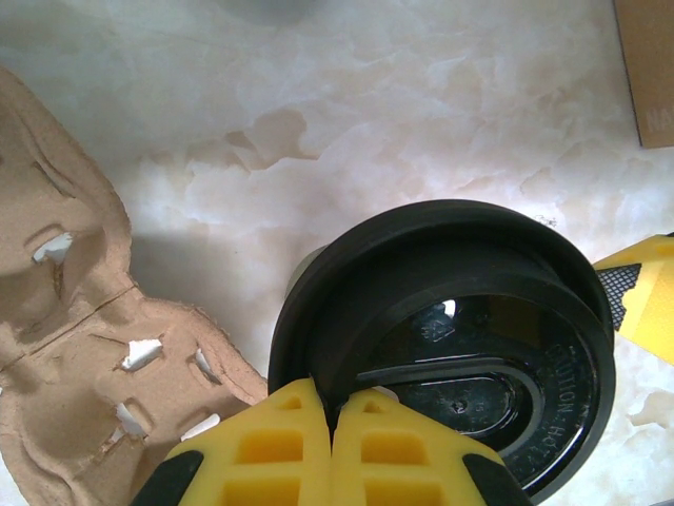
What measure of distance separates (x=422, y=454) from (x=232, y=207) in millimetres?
164

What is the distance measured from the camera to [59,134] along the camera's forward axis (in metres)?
0.144

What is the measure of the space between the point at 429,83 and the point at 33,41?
0.610 feet

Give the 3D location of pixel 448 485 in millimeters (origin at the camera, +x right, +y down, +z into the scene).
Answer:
(16, 32, 57)

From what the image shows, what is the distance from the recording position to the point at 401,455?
2.88 inches

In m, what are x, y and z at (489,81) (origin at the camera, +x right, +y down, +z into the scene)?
(0.086, -0.094, 0.221)

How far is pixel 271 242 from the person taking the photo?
214mm

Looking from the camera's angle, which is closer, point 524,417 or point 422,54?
point 524,417

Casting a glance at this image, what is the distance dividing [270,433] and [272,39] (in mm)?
186

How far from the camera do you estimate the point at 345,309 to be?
0.286 ft

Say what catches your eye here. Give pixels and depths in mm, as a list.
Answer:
- black lid (453, 348): 92 mm

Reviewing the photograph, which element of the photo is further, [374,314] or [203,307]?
[203,307]

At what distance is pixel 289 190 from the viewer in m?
0.211

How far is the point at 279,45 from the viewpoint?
199mm

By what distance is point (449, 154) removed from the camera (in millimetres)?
224

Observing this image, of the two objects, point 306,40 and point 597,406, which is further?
point 306,40

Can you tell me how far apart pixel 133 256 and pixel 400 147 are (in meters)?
0.147

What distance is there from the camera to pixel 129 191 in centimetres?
19.7
